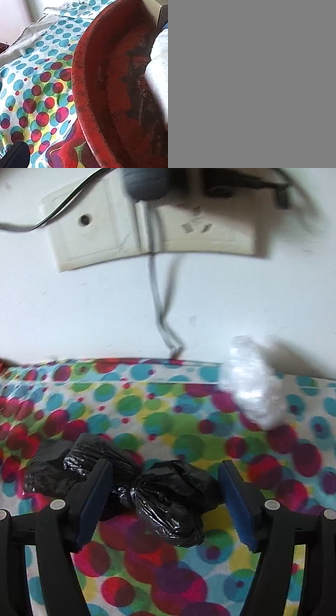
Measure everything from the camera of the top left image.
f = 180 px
Input: Let me know the depth of the spot at pixel (127, 40). Reply in plain English.
Output: Roughly 8.3 inches.
Input: Please compare the spot at pixel (112, 139) and the red tray at (95, 126) and say which is nearer to the camera. Reply in plain English.
Output: That's the red tray at (95, 126).
Input: Which is the closer of the two, the tan box at (164, 5) or the spot at pixel (68, 139)? Reply in plain English.
Output: The spot at pixel (68, 139) is closer to the camera.
Input: Depth to the spot at pixel (131, 10), please. Reply in plain English.
Output: It's about 8.5 inches away.
Input: is the spot at pixel (11, 98) closer than 5.5 inches to the camera
Reply YES or NO.
Output: NO
